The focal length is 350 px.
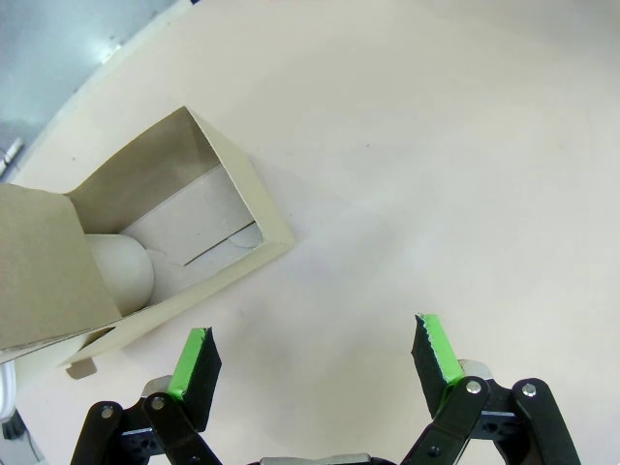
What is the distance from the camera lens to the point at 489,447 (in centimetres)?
21.0

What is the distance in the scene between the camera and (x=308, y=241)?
24.3cm

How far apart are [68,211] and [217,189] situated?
11.4 centimetres

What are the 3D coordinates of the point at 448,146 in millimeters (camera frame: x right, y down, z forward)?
(100, -65, 234)

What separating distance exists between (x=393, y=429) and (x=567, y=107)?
291 millimetres

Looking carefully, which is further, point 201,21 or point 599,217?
point 201,21

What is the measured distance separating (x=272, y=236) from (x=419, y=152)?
0.410ft

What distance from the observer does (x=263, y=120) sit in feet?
0.84

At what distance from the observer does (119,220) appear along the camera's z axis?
24.1cm

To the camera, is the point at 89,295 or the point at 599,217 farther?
the point at 599,217

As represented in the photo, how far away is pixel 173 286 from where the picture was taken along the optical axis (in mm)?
254

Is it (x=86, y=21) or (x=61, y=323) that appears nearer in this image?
(x=61, y=323)

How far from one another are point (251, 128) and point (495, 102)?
0.19 meters

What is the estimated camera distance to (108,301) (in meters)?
0.16

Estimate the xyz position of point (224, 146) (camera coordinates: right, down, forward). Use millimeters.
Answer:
(-46, -49, 183)

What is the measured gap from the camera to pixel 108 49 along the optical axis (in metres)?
1.39

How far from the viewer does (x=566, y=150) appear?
220mm

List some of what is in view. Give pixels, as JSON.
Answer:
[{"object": "carrier", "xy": [247, 189]}]
